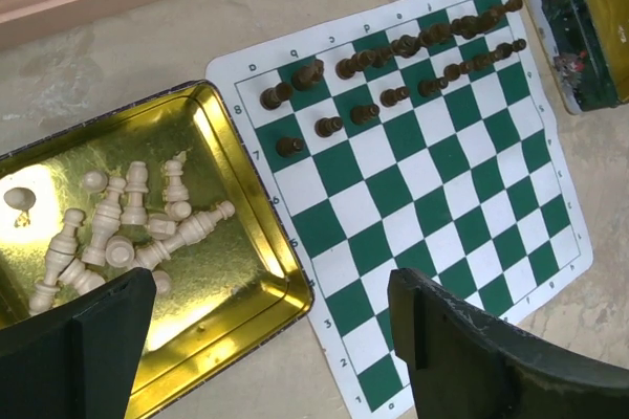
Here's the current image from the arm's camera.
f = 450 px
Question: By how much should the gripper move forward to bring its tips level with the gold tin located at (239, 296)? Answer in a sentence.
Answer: Depth-wise, along the approach, the gold tin located at (239, 296) lies in front of the fingers by 0.092 m.

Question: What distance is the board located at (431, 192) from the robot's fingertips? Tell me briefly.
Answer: The board sits 0.290 m from the gripper's fingertips.

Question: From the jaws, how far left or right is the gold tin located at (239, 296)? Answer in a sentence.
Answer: The left/right displacement of the gold tin located at (239, 296) relative to the tool tip is 0.037 m left.

